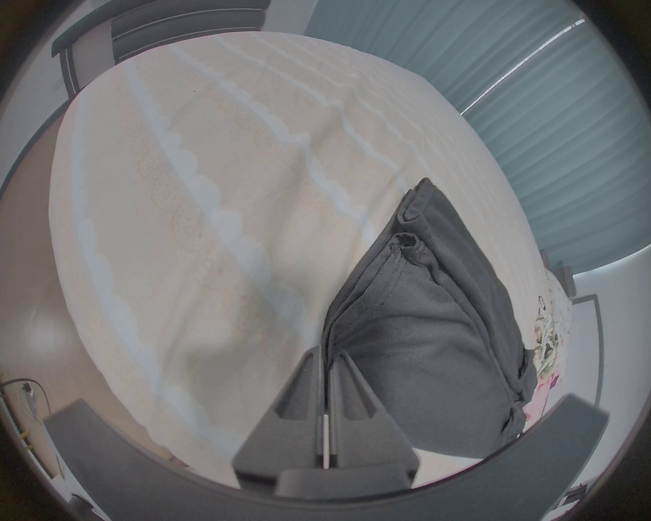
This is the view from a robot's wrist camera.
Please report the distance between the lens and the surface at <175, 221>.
roughly 0.076m
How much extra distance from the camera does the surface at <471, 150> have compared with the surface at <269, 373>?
roughly 0.298m
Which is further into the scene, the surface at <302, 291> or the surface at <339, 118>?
the surface at <339, 118>
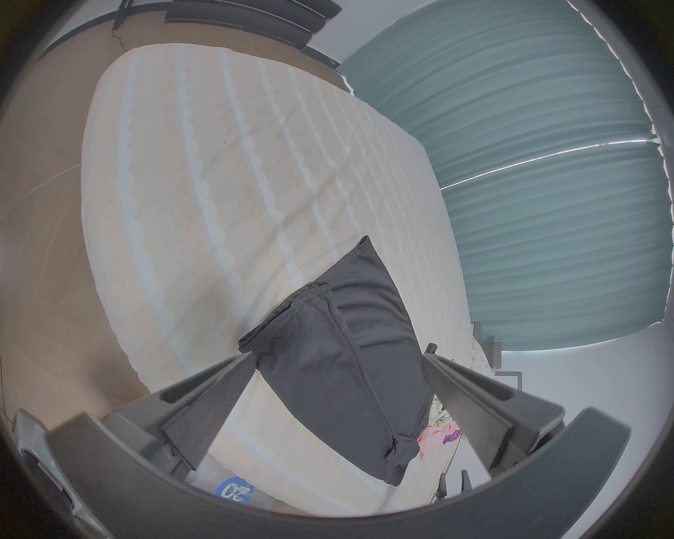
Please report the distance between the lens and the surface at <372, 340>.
roughly 0.312m
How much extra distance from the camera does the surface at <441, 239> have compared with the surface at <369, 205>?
roughly 0.430m
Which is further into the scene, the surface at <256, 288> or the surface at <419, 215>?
the surface at <419, 215>
